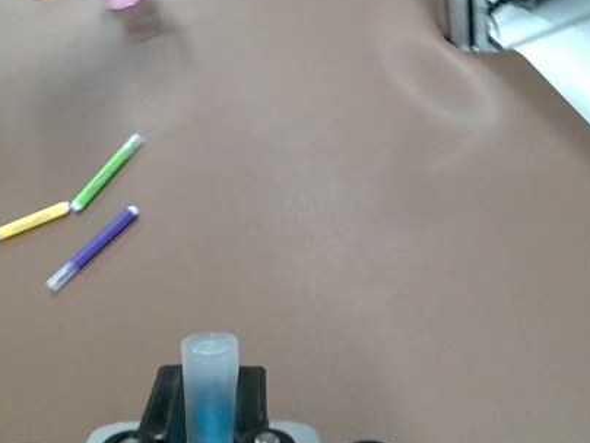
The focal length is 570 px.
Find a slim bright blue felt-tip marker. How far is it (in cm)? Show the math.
Position in the image: (130, 214)
Opposite edges: (50, 288), (136, 208)
Apparent size = sqrt((136 - 50)^2 + (288 - 208)^2) = 117 px
Actual size ≈ 13.5 cm
Distance = focal length * actual size / apparent size = 570 * 13.5 / 117 = 65.8 cm
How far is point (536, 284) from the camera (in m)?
0.479
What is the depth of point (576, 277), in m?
0.471
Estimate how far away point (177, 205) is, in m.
0.682
